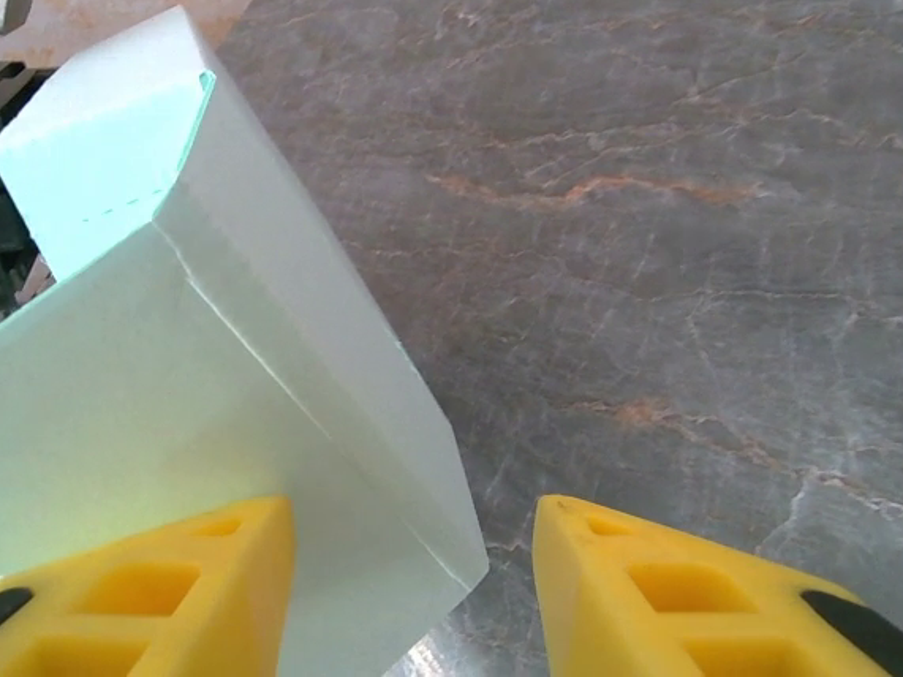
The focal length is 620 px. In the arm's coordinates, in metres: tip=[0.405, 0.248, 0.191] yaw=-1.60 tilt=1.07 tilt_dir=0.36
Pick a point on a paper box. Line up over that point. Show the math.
Paper box: at (209, 361)
Where the gripper would land: (685, 582)
Gap right in the image ≈ -0.010 m
Gap up in the image ≈ 0.018 m
Image right, in the arm's axes = (cos(yaw), sin(yaw)) = (cos(-1.60), sin(-1.60)) = (-0.029, -1.000)
Image up, in the arm's axes = (-sin(yaw), cos(yaw)) = (1.000, -0.029)
Move = gap right × image right + gap up × image up = -0.010 × (-0.029, -1.000) + 0.018 × (1.000, -0.029) = (0.018, 0.009) m
Target = tip + move = (0.405, 0.248) + (0.018, 0.009) = (0.423, 0.257) m
Distance to move = √(0.018² + 0.009²) = 0.02012 m
Lined up already (within 0.02 m)? 0.02012 ≥ 0.02, so no
